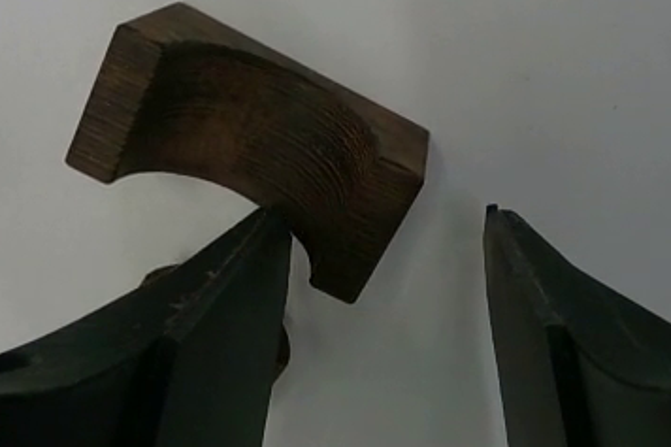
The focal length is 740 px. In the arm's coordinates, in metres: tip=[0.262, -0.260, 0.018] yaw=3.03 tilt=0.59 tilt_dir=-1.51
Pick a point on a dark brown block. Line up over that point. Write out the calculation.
Dark brown block: at (193, 99)
Where the gripper would land: (382, 230)
Offset right in the picture ≈ -0.035 m
Offset up in the picture ≈ 0.027 m
Picture right, in the arm's axes = (cos(yaw), sin(yaw)) = (cos(3.03), sin(3.03)) = (-0.994, 0.111)
Picture up, in the arm's axes = (-sin(yaw), cos(yaw)) = (-0.111, -0.994)
Move = offset right × picture right + offset up × picture up = -0.035 × (-0.994, 0.111) + 0.027 × (-0.111, -0.994) = (0.032, -0.031) m
Target = tip + move = (0.262, -0.260) + (0.032, -0.031) = (0.294, -0.291) m
Length of the move = √(0.032² + (-0.031)²) = 0.045 m
Already lined up (within 0.02 m)? 0.045 ≥ 0.02, so no
